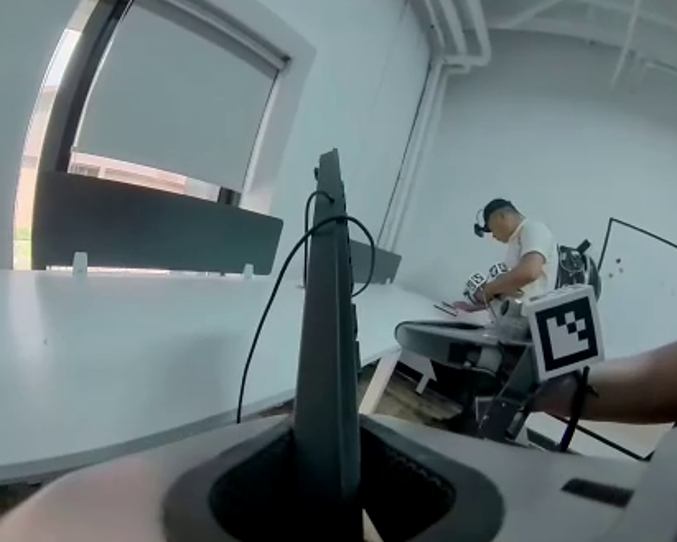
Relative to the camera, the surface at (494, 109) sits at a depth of 1.62m.
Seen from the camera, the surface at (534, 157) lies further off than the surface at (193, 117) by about 0.70m.
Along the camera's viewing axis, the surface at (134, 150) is 0.66m out.
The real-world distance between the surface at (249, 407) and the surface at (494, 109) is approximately 2.38m.
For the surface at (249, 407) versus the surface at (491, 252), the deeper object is the surface at (491, 252).
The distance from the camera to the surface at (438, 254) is 1.87m.
